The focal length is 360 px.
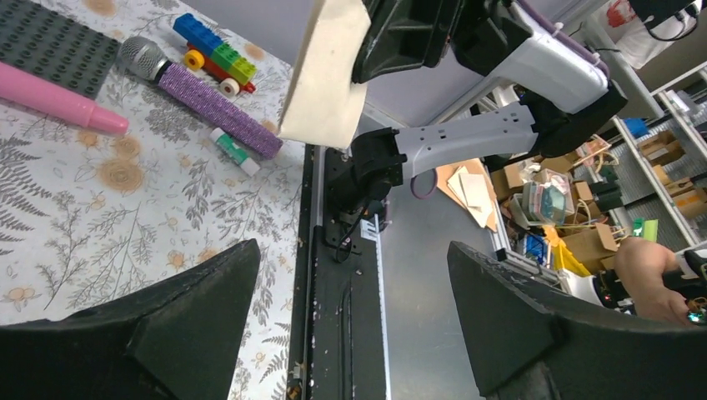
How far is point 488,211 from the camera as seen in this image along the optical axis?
0.925 metres

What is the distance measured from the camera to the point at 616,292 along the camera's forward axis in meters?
0.920

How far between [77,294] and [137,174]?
0.151 metres

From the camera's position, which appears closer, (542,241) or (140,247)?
(140,247)

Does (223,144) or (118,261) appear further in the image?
(223,144)

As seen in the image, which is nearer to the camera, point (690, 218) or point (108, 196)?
point (108, 196)

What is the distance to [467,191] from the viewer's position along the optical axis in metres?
0.900

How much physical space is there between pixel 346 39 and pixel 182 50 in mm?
510

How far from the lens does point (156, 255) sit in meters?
0.394

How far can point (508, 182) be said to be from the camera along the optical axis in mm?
2874

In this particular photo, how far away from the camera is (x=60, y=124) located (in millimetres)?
396

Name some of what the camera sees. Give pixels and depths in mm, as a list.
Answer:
- brick car (213, 52): 538 mm
- letter (327, 75): 154 mm
- dark studded plate (49, 46): 421 mm

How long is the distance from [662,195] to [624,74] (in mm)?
3174

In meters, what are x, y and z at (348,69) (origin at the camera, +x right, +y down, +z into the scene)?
(-0.003, -0.065, 0.172)

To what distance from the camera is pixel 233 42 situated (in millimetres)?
643

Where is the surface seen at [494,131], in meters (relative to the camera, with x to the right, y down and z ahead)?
(0.196, -0.102, 0.502)

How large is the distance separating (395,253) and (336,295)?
0.163 meters

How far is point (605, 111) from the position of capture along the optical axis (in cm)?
44.5
